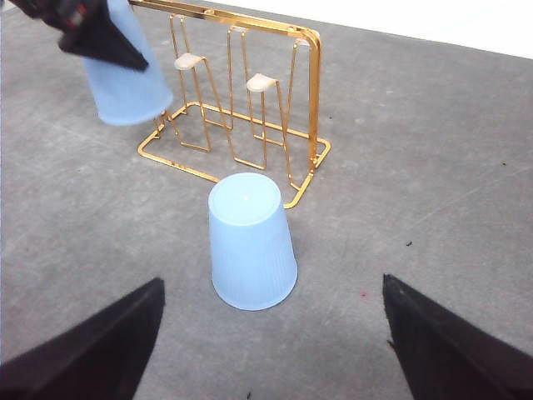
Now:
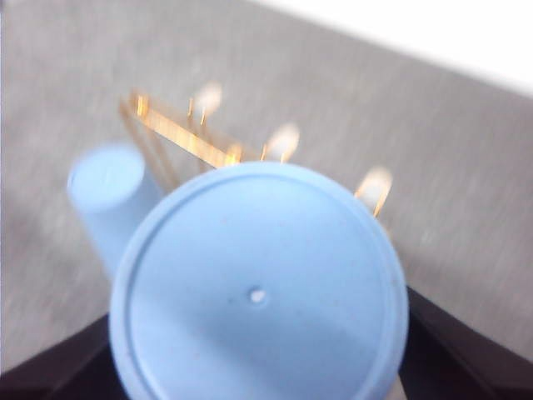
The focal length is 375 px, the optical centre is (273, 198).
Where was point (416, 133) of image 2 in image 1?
[345, 70]
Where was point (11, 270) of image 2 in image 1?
[20, 175]
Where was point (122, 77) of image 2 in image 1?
hidden
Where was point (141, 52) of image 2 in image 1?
hidden
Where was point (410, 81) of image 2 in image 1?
[337, 41]
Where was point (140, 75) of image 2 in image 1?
hidden
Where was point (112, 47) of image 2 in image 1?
hidden
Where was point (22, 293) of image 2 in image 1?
[33, 188]
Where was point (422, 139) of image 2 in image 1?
[349, 72]
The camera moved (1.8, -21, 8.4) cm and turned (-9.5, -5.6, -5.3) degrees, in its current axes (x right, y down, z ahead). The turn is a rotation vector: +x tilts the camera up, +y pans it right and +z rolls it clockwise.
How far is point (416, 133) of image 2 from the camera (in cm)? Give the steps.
Same point in image 1: (345, 70)
Lens distortion: small
With the camera's turn undone = (345, 70) rotated by (9.5, 5.6, 5.3) degrees = (407, 1)
Parallax in y = 1 − 133 = -132 px
Pixels from centre = 1 − 198 = -197 px
Depth = (focal length × move down − pixels from centre × move ahead) / parallax = (375 × (-21) − (-197) × 8.4) / (-132) = (-7875 − (-1654.8)) / (-132) = -6220.2 / (-132) = 47.1 cm
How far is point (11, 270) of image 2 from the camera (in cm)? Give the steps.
Same point in image 1: (20, 175)
Lens distortion: small
With the camera's turn undone = (20, 175) rotated by (9.5, 5.6, 5.3) degrees = (70, 93)
Parallax in y = 93 − 270 = -177 px
Pixels from centre = 93 − 198 = -105 px
Depth = (focal length × move down − pixels from centre × move ahead) / parallax = (375 × (-21) − (-105) × 8.4) / (-177) = (-7875 − (-882)) / (-177) = -6993 / (-177) = 39.5 cm
